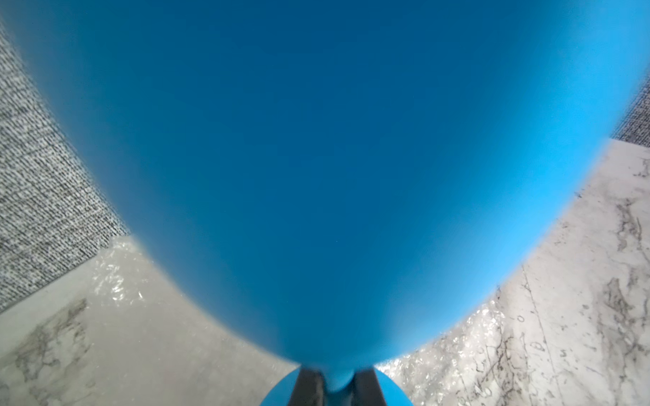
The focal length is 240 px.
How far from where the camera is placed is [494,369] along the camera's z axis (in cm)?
19.4

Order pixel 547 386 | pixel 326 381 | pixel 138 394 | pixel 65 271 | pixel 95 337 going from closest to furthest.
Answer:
1. pixel 326 381
2. pixel 547 386
3. pixel 138 394
4. pixel 95 337
5. pixel 65 271

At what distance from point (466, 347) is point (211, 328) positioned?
236mm

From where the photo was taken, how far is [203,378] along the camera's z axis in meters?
0.209

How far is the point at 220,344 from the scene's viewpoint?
0.225m

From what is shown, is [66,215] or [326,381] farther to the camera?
[66,215]

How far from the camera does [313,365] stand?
70 millimetres

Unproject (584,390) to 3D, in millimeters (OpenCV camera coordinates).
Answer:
(203, 137, 180)

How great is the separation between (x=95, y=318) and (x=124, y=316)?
0.099ft

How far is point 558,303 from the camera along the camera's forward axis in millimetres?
222

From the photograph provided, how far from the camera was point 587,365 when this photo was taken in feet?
0.623

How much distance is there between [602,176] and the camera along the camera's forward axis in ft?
1.066

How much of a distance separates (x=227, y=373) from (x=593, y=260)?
1.258 ft

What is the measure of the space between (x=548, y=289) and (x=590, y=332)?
0.133 feet

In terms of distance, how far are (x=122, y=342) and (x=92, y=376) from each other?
2.9 cm

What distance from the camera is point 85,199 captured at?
0.326m

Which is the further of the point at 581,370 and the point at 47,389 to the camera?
the point at 47,389

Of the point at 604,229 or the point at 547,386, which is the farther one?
the point at 604,229

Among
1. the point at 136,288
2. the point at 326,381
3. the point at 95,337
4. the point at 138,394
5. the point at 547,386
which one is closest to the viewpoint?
the point at 326,381

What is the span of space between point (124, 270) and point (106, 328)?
0.065 m

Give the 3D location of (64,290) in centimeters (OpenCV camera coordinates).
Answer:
(-29.4, 9.3, 27.7)

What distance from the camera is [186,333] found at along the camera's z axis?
23.5 centimetres

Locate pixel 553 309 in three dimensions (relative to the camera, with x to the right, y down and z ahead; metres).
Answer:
(0.217, 0.094, 0.220)
